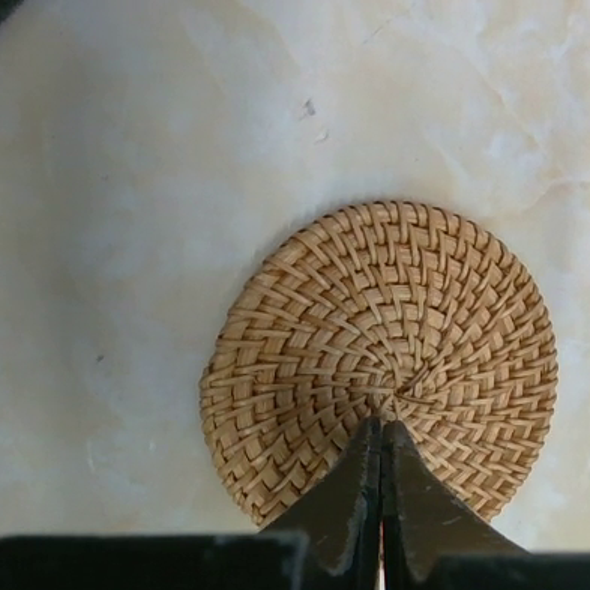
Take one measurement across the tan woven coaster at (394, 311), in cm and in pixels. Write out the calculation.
Actual span ≈ 9.5 cm
Opposite edges: (210, 365), (555, 358)
Apparent span = √((555 - 210)² + (365 - 358)²) = 345 px
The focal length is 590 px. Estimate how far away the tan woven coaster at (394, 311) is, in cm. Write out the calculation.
Distance = focal length × actual span / apparent span = 590 × 9.5 / 345 = 16.2 cm
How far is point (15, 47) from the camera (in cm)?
12.3
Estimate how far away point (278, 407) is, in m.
0.145
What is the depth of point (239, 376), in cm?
14.2
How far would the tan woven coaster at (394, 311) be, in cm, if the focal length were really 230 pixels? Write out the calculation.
Distance = focal length × actual span / apparent span = 230 × 9.5 / 345 = 6.3 cm
